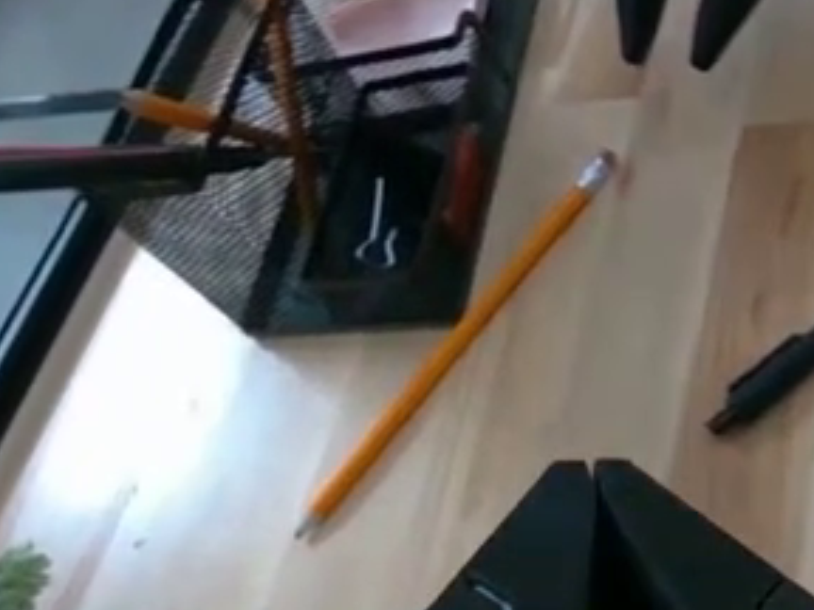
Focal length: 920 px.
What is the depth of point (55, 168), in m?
0.274
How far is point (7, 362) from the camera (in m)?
0.427
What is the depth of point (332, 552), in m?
0.321
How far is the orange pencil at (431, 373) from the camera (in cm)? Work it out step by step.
Physical size ~ 18.7 cm
Opposite edges: (298, 535), (610, 156)
Size in pixels = sqrt((610 - 298)**2 + (535 - 156)**2) = 491 px
Depth = focal length * physical size / size in pixels = 920 * 18.7 / 491 = 35.0 cm
